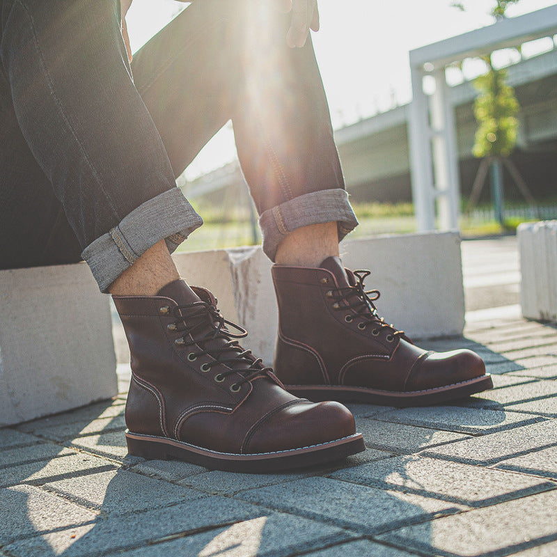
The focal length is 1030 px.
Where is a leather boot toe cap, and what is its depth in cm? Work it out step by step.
Pixel: (300, 427)
Edges: (244, 439), (351, 416)
Size in pixels = sqrt((351 - 244)**2 + (439 - 416)**2) = 109 px
Real size ~ 12.5 cm
Distance from the camera = focal length * real size / size in pixels = 1030 * 12.5 / 109 = 118.1 cm
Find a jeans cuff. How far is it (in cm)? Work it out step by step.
Pixel: (141, 234)
Edges: (91, 268), (189, 204)
Size in pixels = sqrt((189 - 91)**2 + (268 - 204)**2) = 117 px
Real size ~ 14.1 cm
Distance from the camera = focal length * real size / size in pixels = 1030 * 14.1 / 117 = 124.1 cm
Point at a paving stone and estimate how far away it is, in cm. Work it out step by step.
Pixel: (349, 503)
Edges: (238, 494), (459, 507)
Size in pixels = sqrt((459 - 238)**2 + (507 - 494)**2) = 221 px
Real size ~ 22.2 cm
Distance from the camera = focal length * real size / size in pixels = 1030 * 22.2 / 221 = 103.5 cm
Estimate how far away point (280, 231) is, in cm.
146.9
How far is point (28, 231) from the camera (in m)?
1.559
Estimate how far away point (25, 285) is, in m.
1.658
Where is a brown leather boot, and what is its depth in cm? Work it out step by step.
Pixel: (217, 393)
Edges: (113, 296), (334, 459)
Size in pixels = sqrt((334 - 113)**2 + (459 - 296)**2) = 275 px
Real size ~ 33.6 cm
Distance from the camera = focal length * real size / size in pixels = 1030 * 33.6 / 275 = 125.8 cm
